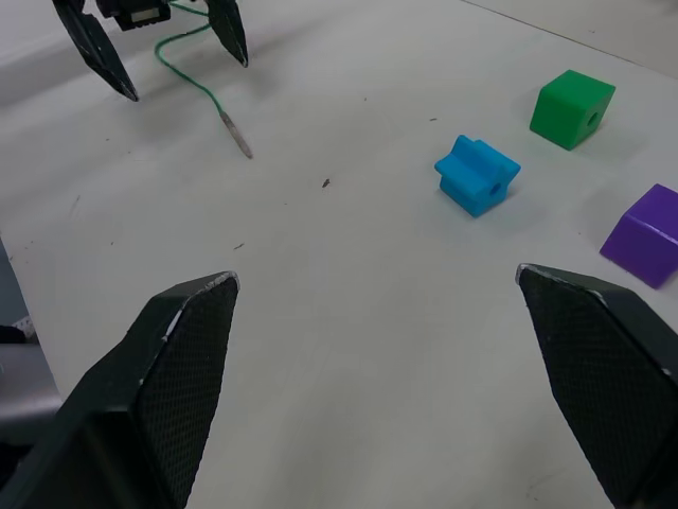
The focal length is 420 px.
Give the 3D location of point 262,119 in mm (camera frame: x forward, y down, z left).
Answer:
(286, -91, 53)

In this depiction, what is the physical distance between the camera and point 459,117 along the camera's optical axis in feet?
0.889

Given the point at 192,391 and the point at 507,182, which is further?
the point at 507,182

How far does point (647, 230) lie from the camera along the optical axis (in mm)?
170

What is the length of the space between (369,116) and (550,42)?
0.165 meters

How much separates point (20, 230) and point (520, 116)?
321 mm

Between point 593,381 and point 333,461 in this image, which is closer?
point 593,381

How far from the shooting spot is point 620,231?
180 mm

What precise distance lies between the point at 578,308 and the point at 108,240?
0.780ft

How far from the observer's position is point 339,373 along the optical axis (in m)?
0.160

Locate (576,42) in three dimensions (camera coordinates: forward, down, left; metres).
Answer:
(0.316, -0.161, -0.183)

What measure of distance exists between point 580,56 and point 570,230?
0.573 feet

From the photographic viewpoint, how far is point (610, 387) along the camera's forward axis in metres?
0.068

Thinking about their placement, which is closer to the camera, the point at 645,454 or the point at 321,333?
the point at 645,454

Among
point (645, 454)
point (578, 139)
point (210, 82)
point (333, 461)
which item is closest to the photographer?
point (645, 454)

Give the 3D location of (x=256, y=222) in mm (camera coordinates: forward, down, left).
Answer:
(227, -16, 45)

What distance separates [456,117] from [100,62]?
0.724 feet

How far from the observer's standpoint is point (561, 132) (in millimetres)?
237

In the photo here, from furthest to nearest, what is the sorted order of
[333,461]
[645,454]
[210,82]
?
[210,82] > [333,461] > [645,454]

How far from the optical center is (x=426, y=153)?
250 mm

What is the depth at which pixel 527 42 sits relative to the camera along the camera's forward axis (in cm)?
32.1

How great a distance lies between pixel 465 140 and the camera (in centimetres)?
20.6

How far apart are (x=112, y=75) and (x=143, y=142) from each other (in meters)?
0.052
